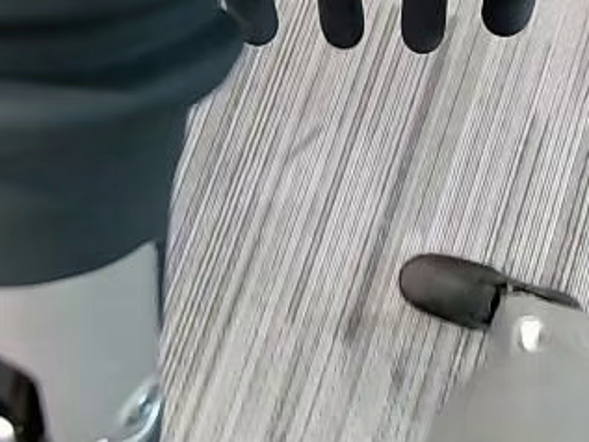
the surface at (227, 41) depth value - 6.1 centimeters
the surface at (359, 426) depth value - 58.0 centimeters
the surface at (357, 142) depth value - 60.5 centimeters
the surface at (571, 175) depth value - 55.0 centimeters
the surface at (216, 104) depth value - 64.5 centimeters
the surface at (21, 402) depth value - 6.8 centimeters
